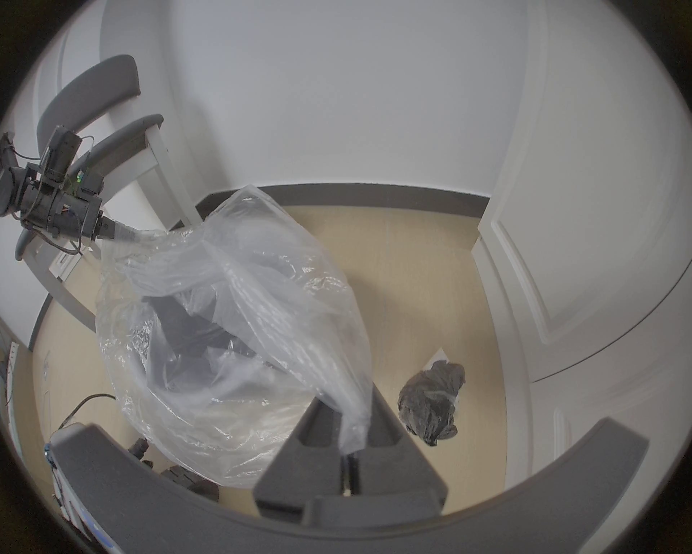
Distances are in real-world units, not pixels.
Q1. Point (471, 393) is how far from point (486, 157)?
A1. around 660 mm

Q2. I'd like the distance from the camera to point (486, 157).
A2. around 444 mm

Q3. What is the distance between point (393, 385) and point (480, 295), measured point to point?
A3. around 313 mm

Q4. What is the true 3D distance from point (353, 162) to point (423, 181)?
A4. around 244 mm

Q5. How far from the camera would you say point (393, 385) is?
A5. around 304 mm

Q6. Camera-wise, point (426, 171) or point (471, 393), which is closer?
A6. point (471, 393)

